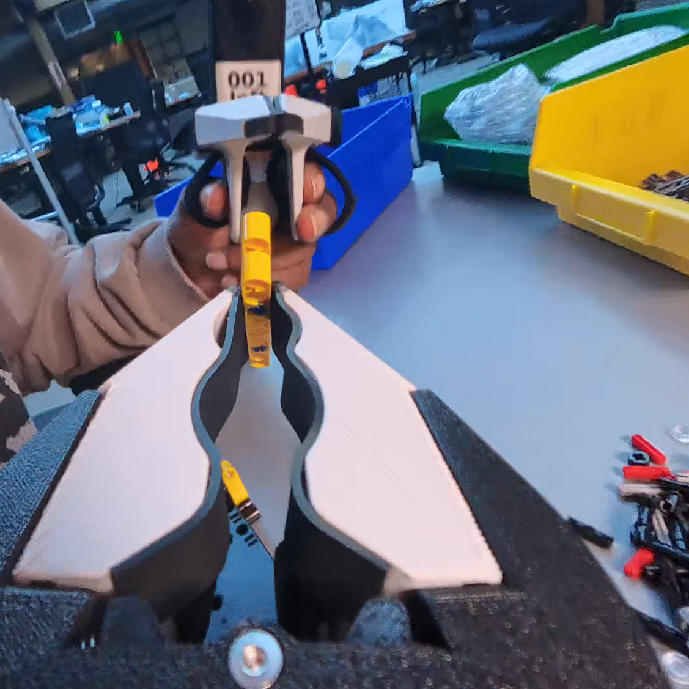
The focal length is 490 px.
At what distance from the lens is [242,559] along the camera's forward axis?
204mm

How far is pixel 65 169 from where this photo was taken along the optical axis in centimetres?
320.3

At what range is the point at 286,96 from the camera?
0.19m

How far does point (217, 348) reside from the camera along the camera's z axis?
103 millimetres

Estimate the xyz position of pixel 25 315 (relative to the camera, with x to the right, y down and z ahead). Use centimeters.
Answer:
(-25.0, -2.3, 34.6)

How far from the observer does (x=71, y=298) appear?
0.35 meters

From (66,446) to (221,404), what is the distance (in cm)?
3.2

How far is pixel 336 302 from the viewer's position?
0.44m

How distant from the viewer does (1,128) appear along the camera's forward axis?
2491 millimetres

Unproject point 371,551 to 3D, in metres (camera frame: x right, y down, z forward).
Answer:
(0.003, 0.028, 0.068)

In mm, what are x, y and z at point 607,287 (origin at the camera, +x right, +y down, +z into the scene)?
(169, -39, 364)

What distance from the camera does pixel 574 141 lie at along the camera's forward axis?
0.44m

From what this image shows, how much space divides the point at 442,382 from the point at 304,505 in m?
0.25

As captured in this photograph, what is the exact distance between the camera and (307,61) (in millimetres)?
2110
